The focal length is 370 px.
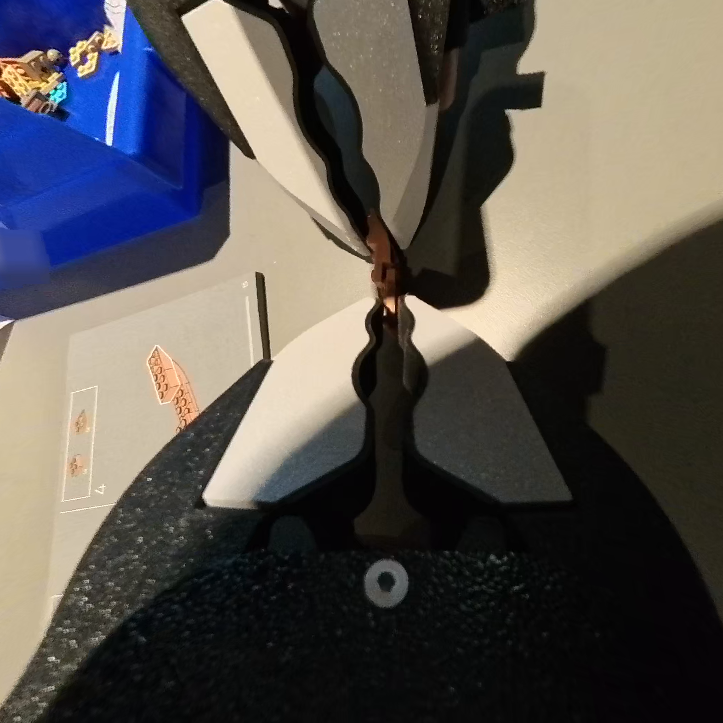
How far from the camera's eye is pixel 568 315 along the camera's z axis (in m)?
0.13

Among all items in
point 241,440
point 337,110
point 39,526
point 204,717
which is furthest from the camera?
point 39,526

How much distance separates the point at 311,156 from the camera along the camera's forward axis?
0.12m

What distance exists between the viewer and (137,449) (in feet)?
0.63

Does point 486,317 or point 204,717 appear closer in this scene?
point 204,717

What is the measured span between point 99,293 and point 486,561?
0.26 meters

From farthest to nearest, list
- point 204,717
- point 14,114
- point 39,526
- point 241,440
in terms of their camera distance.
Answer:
1. point 39,526
2. point 14,114
3. point 241,440
4. point 204,717

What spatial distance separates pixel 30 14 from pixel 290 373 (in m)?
0.37

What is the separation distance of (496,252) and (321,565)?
0.13m

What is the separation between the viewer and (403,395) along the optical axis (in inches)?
5.74

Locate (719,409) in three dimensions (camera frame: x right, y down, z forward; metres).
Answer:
(0.109, 0.014, 0.105)

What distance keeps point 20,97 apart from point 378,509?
38.7 centimetres

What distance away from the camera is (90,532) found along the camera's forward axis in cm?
19.5

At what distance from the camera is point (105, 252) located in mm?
234

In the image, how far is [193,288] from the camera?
200mm

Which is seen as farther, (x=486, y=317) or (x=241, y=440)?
(x=486, y=317)

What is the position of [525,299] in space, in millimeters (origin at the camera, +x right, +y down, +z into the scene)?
(62, -24, 132)

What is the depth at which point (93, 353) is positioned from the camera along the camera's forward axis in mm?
216

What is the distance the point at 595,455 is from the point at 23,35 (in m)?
0.45

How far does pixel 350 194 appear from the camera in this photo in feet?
0.47

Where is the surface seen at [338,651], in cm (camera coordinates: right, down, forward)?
(-0.2, 3.3, 4.7)

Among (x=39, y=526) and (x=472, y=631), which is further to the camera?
(x=39, y=526)

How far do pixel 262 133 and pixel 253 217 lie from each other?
2.91 inches
